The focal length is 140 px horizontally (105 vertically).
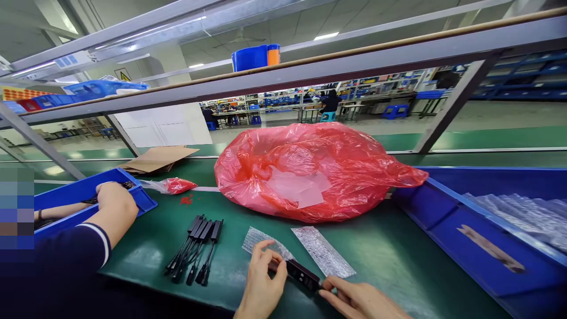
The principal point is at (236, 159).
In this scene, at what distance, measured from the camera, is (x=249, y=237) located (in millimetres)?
406

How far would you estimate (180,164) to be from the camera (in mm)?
1350

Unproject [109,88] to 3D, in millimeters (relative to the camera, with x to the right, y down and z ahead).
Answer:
(-570, -420, 622)

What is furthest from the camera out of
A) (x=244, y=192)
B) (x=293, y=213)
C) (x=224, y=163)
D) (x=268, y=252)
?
(x=224, y=163)

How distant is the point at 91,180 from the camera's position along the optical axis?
2.372ft

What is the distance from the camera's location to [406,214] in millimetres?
445

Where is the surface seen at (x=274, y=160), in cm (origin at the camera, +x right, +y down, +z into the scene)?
(13.8, 0.9, 49.9)

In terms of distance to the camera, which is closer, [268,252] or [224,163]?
[268,252]

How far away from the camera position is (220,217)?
1.699ft

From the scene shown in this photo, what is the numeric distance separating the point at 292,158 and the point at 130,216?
508 mm

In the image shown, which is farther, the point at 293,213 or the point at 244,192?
the point at 244,192

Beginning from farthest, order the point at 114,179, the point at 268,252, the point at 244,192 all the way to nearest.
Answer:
the point at 114,179 > the point at 244,192 > the point at 268,252

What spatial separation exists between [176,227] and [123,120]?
2.859m

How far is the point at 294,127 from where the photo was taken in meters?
0.780

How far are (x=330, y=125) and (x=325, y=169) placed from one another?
352 mm

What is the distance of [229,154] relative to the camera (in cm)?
67.3

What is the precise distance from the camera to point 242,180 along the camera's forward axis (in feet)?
1.739

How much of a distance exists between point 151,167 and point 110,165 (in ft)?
2.541

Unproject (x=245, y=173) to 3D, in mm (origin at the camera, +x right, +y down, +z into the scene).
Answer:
(30, 69, 500)

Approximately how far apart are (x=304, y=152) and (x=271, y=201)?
23.3 centimetres

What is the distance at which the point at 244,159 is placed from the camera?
0.452 m

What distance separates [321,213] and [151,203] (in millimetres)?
669

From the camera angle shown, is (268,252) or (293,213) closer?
(268,252)
